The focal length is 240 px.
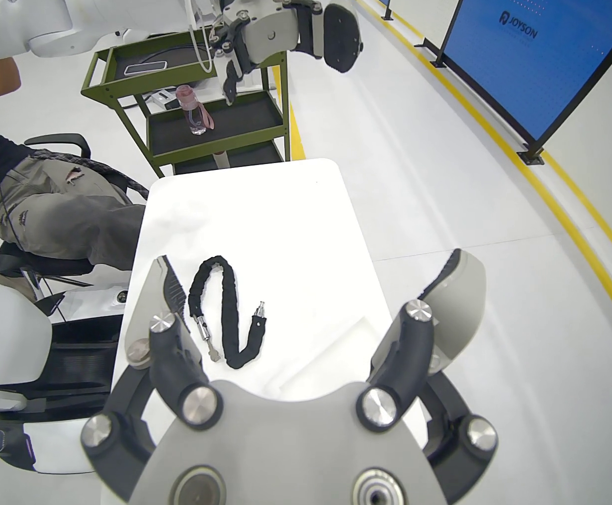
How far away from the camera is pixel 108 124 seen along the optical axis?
1732 mm

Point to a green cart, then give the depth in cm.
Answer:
[215,141], 100.4 cm

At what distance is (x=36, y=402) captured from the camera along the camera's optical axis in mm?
647

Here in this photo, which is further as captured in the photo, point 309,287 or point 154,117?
point 154,117

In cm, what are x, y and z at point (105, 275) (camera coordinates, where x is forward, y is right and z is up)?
(92.6, -83.0, -9.7)

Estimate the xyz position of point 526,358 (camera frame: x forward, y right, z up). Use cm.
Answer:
(108.5, 102.0, -49.2)

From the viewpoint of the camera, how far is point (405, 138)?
1.760 meters

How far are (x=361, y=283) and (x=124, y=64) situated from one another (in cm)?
122.3

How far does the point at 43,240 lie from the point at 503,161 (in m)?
2.565

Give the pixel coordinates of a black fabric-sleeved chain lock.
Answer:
[226,307]

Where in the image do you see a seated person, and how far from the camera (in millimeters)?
[48,213], 623 millimeters

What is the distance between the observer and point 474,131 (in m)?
1.858

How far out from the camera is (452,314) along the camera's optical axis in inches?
3.21

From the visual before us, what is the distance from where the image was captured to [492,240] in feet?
4.493

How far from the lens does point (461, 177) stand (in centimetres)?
159.6

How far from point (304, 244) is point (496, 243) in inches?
52.43

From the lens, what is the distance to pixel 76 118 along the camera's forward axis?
175.2 cm

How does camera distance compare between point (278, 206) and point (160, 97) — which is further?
point (160, 97)

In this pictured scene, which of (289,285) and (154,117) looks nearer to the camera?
(289,285)

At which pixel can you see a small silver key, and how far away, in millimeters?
[214,354], 487 millimeters

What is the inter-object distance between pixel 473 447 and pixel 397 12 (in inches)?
178.53
